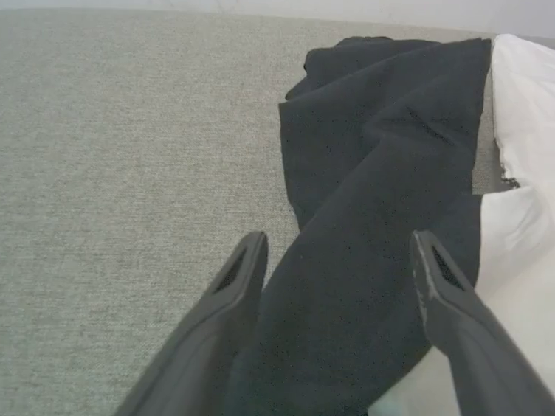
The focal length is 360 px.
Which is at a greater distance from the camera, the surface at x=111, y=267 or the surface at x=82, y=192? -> surface at x=82, y=192
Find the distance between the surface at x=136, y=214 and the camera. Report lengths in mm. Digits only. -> 185
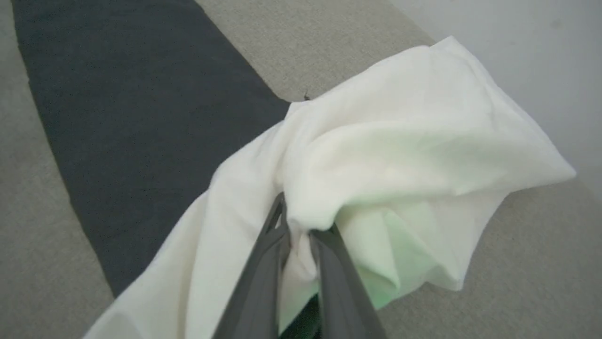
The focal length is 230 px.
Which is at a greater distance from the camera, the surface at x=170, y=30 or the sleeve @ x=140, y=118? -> surface at x=170, y=30
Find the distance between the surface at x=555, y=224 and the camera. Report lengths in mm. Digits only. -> 188
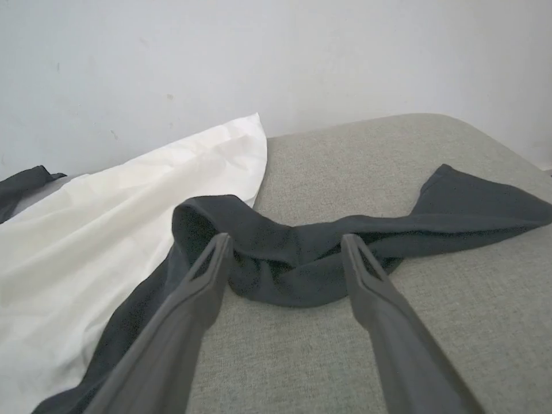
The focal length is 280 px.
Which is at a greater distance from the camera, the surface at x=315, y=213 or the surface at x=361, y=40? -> surface at x=361, y=40
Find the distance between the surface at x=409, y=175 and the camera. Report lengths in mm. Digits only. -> 289
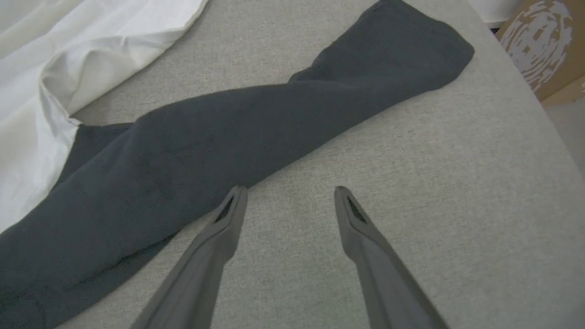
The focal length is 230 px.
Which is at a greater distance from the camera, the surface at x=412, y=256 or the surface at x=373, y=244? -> surface at x=412, y=256
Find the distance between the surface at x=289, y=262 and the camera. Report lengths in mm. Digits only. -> 145
